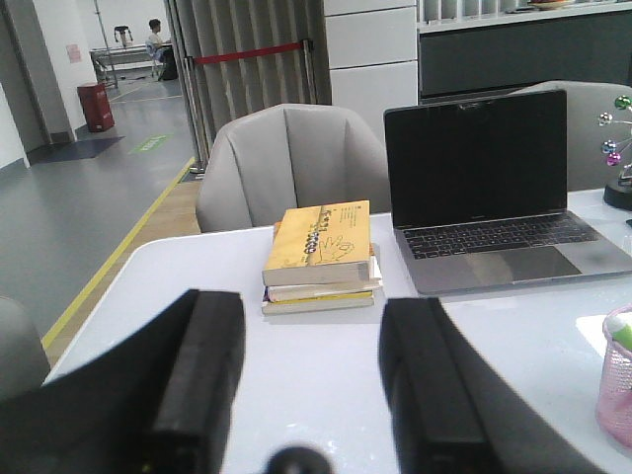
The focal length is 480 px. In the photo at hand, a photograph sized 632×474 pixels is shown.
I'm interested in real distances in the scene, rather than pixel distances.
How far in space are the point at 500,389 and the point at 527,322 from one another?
564 millimetres

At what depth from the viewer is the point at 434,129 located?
806mm

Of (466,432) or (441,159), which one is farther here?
(441,159)

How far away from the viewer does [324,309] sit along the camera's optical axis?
0.658 metres

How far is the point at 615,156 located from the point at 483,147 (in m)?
0.237

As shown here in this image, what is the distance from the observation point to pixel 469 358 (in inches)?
3.50

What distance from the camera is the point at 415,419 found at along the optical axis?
77 mm

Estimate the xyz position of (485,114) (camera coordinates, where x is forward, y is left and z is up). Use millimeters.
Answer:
(801, -277, 166)

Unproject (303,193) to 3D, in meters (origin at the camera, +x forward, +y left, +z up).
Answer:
(1.213, 0.033, 0.055)

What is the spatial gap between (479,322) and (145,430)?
57.9cm

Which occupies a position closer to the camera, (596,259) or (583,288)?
(583,288)

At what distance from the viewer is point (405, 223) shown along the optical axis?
2.763ft

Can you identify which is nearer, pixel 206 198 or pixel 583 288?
pixel 583 288

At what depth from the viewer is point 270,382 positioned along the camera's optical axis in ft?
1.776

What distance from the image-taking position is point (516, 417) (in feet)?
0.241

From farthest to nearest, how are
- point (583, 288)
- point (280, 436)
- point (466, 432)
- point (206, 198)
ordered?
point (206, 198) → point (583, 288) → point (280, 436) → point (466, 432)

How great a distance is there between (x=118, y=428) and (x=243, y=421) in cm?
46.6

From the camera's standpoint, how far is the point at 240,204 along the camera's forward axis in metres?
1.144

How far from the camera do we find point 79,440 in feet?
0.199

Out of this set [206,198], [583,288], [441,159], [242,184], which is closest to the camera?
[583,288]

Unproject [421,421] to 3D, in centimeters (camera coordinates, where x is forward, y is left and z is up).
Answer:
(7.4, -1.6, -3.1)

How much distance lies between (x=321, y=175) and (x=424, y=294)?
1.915 ft

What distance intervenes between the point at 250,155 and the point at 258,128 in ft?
0.226
